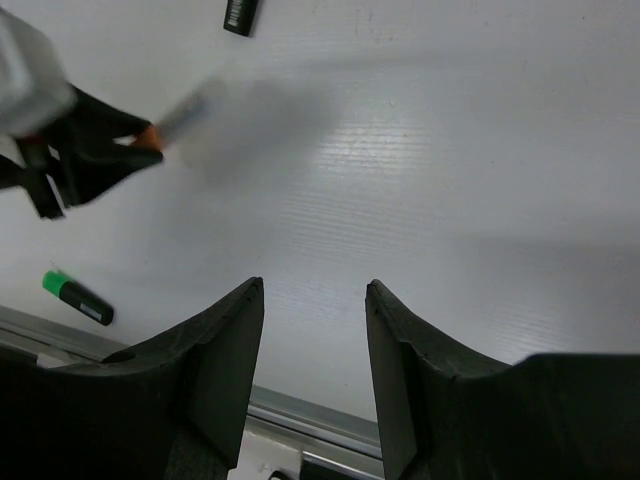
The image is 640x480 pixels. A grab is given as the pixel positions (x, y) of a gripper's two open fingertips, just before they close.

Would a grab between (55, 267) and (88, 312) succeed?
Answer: No

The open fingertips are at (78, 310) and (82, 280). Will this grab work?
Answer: Yes

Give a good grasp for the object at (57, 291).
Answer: [[73, 313], [79, 272]]

